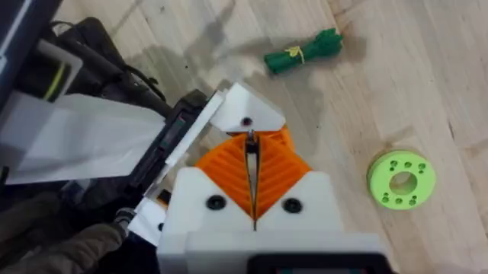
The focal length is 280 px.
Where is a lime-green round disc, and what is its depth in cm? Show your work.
Pixel: (400, 164)
Endpoints: (378, 157), (423, 202)
Apparent size = sqrt((423 - 378)^2 + (202 - 157)^2) = 64 px
Actual size: about 9.2 cm
Distance from the camera = focal length * actual size / apparent size = 280 * 9.2 / 64 = 40.2 cm
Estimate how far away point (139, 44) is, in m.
0.40
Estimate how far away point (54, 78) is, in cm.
11.8
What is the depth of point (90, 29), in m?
0.39
